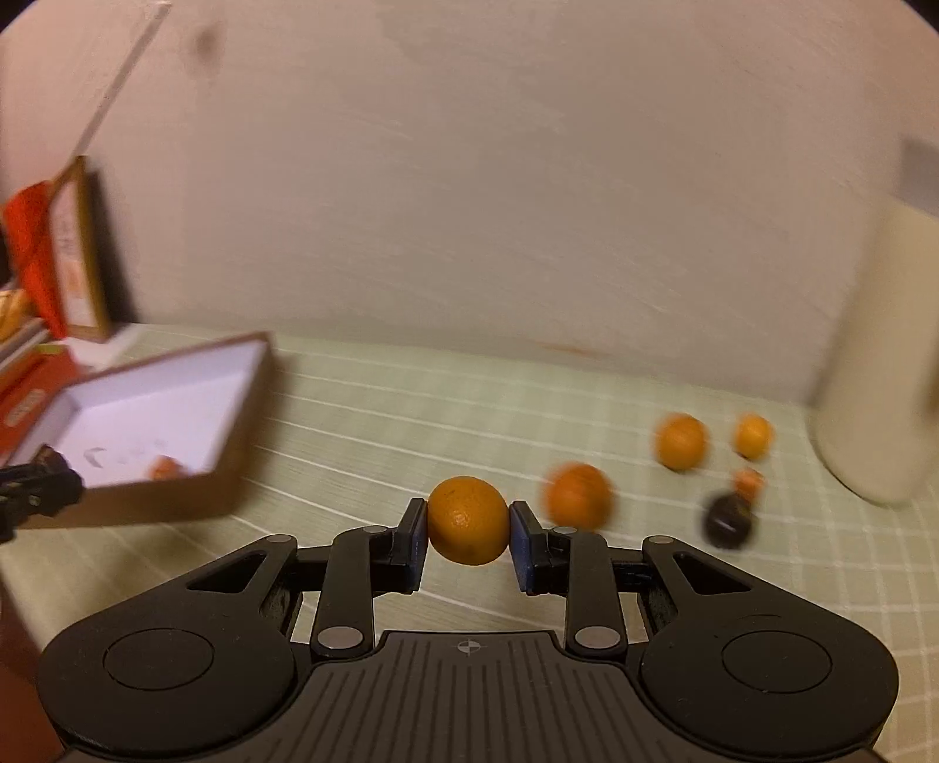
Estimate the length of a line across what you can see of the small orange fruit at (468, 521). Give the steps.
True size ≈ 2.7 cm
Opposite edges: (468, 476), (468, 564)
Size in pixels = 564 - 476 = 88 px
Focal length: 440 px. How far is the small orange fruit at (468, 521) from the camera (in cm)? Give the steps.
Distance from the camera = focal length × true size / size in pixels = 440 × 2.7 / 88 = 13.5 cm
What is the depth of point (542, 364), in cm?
39.5
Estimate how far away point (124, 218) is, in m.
0.50
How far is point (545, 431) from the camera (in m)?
0.32
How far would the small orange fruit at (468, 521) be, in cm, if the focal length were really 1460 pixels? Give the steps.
Distance from the camera = focal length × true size / size in pixels = 1460 × 2.7 / 88 = 44.8 cm
